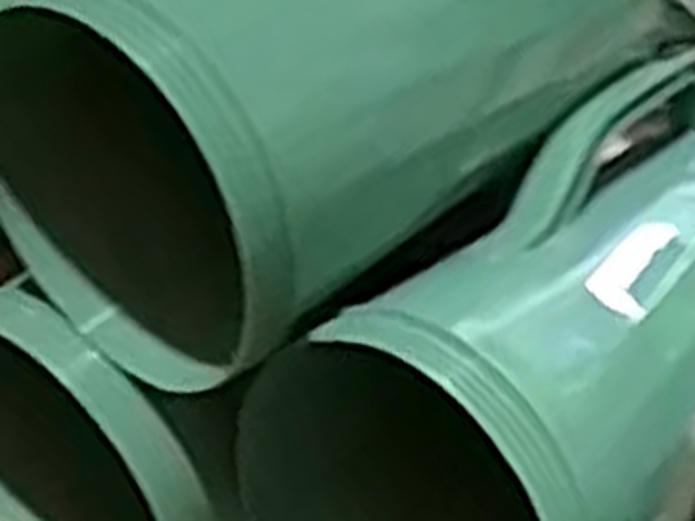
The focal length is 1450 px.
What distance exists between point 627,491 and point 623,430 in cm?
2.4

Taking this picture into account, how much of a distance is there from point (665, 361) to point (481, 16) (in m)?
0.188

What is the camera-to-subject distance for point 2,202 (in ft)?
1.831

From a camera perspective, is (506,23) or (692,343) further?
(506,23)

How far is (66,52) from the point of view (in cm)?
51.7

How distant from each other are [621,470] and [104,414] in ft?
0.717

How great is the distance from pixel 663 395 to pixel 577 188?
9.6 cm

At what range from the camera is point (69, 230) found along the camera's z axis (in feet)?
2.007

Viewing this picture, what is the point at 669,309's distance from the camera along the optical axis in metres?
0.567

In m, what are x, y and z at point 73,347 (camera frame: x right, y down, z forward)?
(-0.113, 0.036, 0.604)

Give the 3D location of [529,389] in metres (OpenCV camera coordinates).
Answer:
(0.069, 0.049, 0.547)

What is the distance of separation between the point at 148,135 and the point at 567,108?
18.3 centimetres

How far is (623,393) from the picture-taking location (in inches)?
21.65

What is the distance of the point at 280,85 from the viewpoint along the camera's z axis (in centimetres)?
60.2

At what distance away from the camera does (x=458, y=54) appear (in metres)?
0.656

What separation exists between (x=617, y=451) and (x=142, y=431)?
0.203 metres

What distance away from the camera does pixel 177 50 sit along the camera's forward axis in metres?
0.508

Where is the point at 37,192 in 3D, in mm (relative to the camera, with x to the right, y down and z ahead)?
(-127, -28, 597)

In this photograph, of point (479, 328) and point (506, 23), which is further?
point (506, 23)

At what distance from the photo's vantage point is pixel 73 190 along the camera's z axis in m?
0.592
